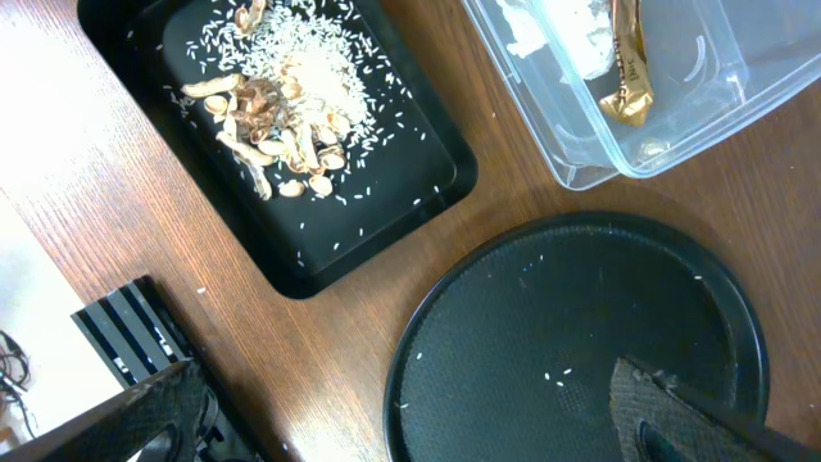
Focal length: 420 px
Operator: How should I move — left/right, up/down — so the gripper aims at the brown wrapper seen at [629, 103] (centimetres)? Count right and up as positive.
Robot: 18, 2
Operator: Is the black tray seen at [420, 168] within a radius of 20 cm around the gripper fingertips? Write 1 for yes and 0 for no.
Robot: 0
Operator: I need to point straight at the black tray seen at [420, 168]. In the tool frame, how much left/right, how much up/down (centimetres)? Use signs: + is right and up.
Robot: 1, -4
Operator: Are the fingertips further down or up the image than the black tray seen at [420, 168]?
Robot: down
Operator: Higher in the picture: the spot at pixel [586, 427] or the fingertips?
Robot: the fingertips
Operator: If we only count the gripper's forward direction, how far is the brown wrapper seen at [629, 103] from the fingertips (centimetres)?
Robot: 28
